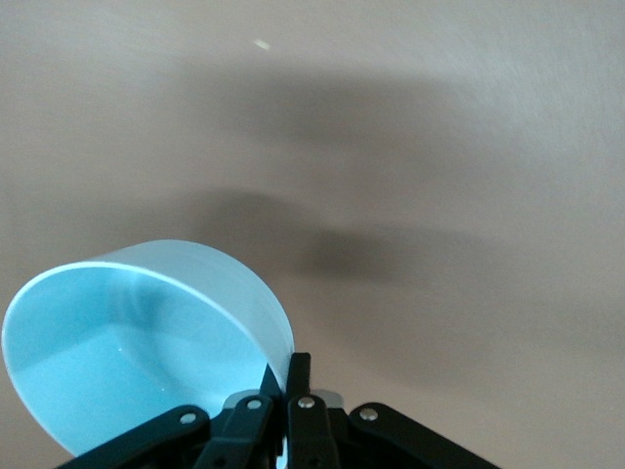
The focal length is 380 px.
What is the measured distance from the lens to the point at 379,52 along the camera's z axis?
20.4 cm

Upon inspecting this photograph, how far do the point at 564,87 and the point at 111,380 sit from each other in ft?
0.862

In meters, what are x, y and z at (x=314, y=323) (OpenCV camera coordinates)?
(0.000, 0.063, 0.271)

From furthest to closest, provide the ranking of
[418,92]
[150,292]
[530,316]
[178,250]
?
1. [530,316]
2. [418,92]
3. [150,292]
4. [178,250]

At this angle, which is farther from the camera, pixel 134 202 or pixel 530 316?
pixel 134 202

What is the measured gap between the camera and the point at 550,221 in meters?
0.211

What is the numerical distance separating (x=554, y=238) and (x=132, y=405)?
0.238m

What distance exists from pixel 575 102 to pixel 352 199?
0.127m

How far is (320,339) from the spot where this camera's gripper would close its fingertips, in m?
0.112

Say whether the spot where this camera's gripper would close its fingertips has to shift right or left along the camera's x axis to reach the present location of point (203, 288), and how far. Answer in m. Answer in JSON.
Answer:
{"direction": "left", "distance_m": 0.025}

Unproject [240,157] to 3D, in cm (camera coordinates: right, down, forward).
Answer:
(-4.8, -5.1, 24.5)

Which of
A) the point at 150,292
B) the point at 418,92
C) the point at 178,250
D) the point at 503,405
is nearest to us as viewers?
the point at 178,250

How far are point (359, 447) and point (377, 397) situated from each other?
0.609 feet

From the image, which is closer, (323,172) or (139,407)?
(139,407)

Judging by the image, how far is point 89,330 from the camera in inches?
6.67

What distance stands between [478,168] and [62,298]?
0.695 feet

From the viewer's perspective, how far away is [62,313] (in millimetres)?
153

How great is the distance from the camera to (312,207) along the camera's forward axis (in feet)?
0.799

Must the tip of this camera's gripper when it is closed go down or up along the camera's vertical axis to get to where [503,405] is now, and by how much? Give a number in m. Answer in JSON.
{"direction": "down", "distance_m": 0.056}

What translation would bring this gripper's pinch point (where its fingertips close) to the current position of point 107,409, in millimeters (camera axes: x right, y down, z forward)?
(-83, 19, 6)

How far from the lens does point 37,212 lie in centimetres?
30.5

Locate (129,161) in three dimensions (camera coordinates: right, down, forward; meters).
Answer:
(-0.132, -0.053, 0.267)

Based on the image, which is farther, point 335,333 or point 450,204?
point 335,333

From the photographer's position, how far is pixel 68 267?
0.404 ft

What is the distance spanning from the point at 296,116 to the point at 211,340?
13.6 centimetres

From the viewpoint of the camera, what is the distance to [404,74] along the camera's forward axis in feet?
0.673

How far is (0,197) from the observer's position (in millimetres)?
309
